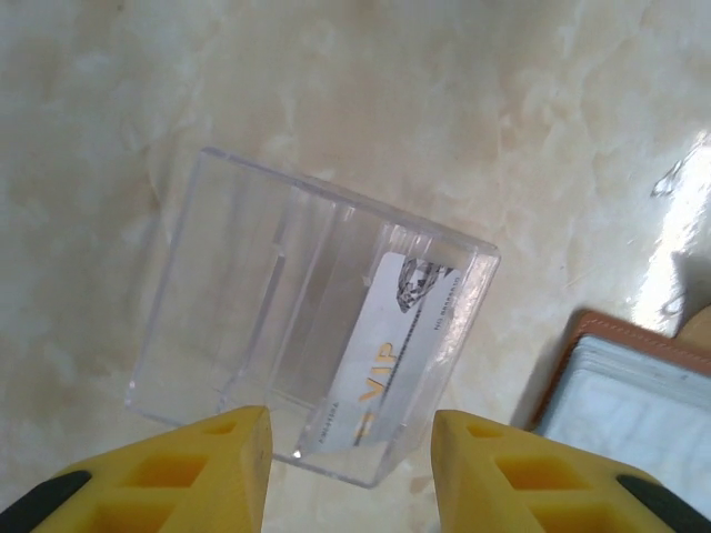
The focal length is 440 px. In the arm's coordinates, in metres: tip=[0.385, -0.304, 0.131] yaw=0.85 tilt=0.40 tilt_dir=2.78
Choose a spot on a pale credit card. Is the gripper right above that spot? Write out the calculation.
Pale credit card: pixel (406, 313)
Spot straight below the gripper: (381, 340)
Offset right in the picture ~ 0.009 m
Offset up in the picture ~ 0.009 m
Picture right, in the arm's axes = (cos(yaw), sin(yaw)) = (cos(0.85), sin(0.85)) = (0.660, 0.751)
Picture up, in the arm's axes = (-sin(yaw), cos(yaw)) = (-0.751, 0.660)
Move = offset right * picture right + offset up * picture up = 0.009 * (0.660, 0.751) + 0.009 * (-0.751, 0.660) = (-0.001, 0.013) m
Target = tip + move = (0.385, -0.304) + (-0.001, 0.013) = (0.384, -0.291) m
Length of the move = sqrt((-0.001)**2 + 0.013**2) = 0.013 m
Lined up (within 0.02 m)? 0.013 < 0.02, so yes
